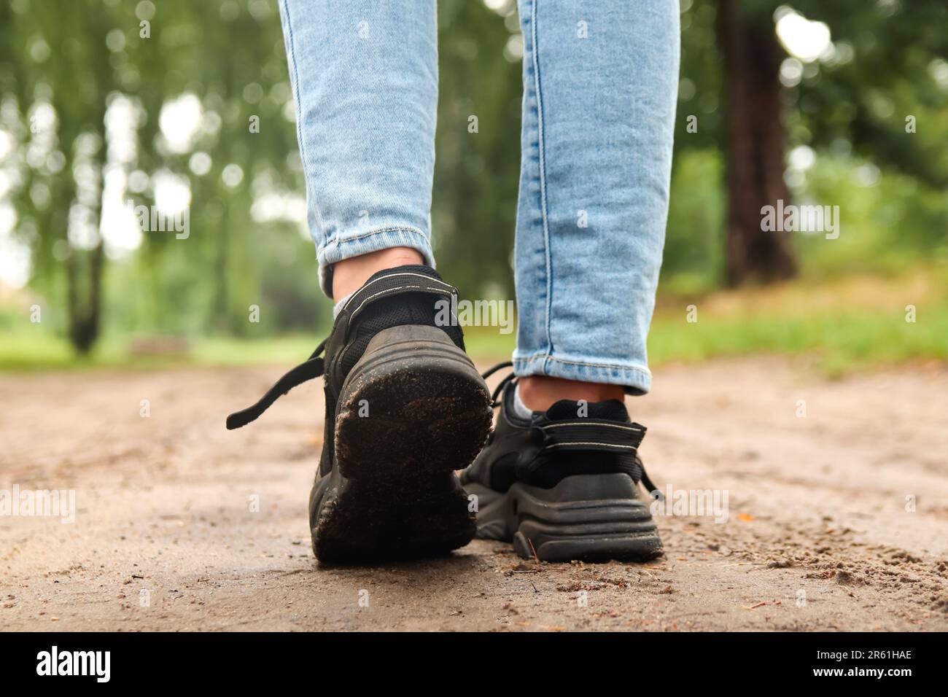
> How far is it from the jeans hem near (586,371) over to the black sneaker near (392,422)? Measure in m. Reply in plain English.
Roughly 0.153 meters in a straight line.
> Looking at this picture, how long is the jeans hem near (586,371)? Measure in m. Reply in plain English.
Somewhere around 0.096 meters.
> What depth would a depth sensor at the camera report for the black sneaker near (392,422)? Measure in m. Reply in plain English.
Estimated at 0.819 meters.
